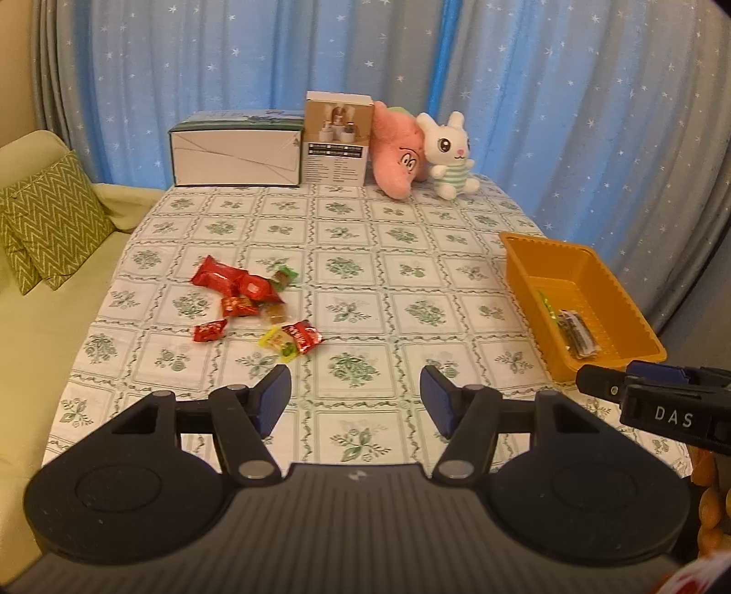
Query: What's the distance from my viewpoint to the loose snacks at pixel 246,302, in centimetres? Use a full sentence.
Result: The camera sees the loose snacks at pixel 246,302 at a depth of 40cm.
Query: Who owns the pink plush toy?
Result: Can't tell from the photo.
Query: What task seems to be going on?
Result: It looks like small wrapped items on the table are being sorted or gathered, perhaps into the bin.
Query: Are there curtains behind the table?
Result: Yes, there are.
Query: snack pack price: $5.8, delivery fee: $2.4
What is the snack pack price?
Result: The snack pack price is $5.8.
